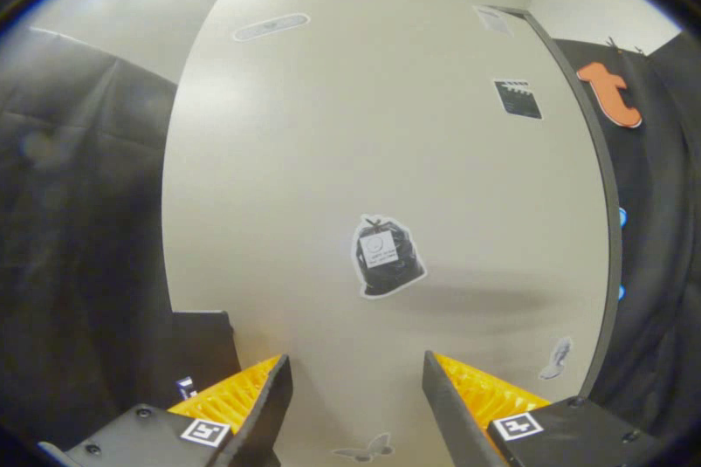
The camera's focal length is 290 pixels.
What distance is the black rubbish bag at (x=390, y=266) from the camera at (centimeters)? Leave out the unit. 15.3
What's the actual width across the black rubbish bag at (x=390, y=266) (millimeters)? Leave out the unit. 33
